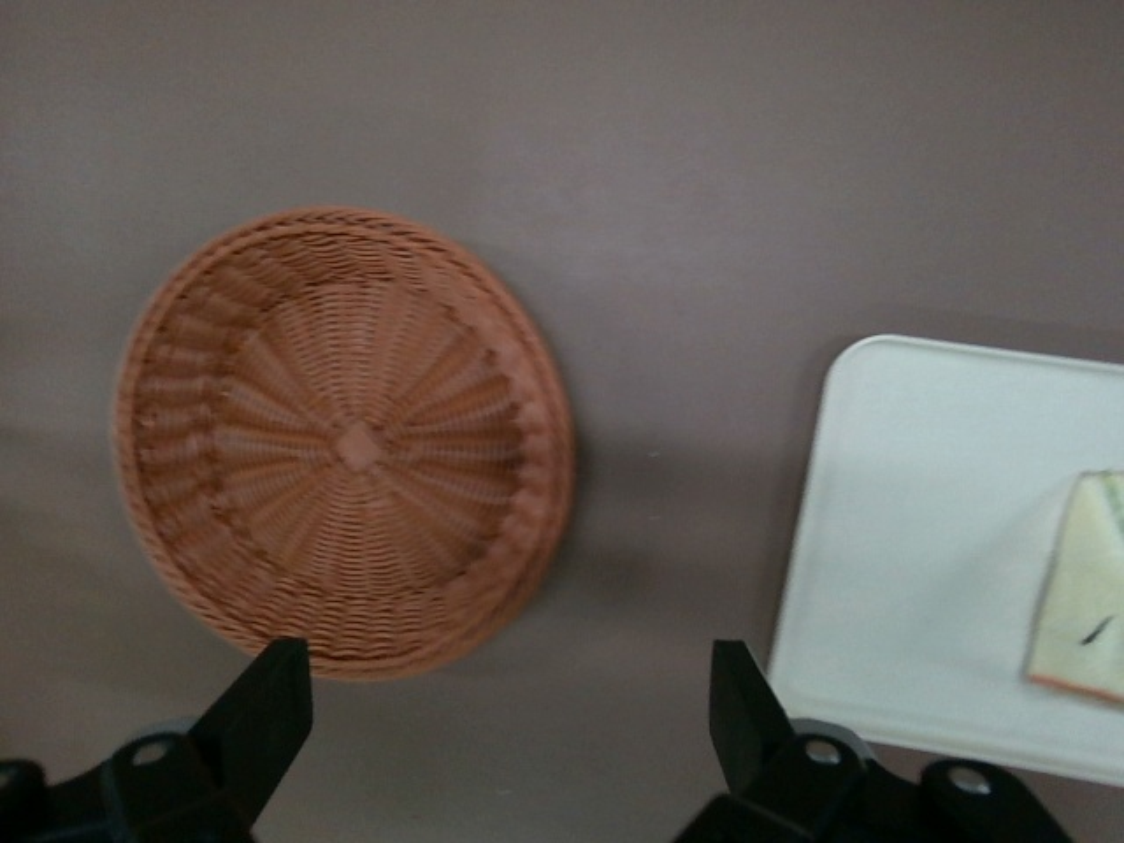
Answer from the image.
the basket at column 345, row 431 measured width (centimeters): 28.8
